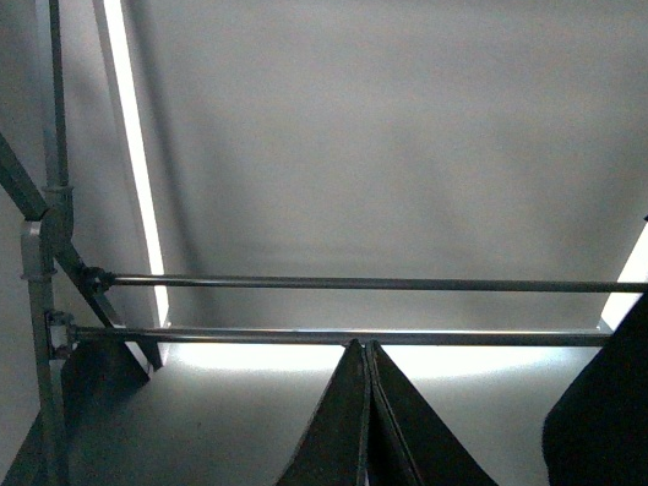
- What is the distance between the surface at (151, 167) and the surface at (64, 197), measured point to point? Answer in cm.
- 32.2 cm
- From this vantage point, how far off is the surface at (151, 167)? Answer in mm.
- 1163 mm
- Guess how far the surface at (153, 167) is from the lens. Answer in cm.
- 116.4 cm
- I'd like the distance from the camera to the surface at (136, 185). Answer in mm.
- 1161 mm
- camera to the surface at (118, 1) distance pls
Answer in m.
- 0.983 m
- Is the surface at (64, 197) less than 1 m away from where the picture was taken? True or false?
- true
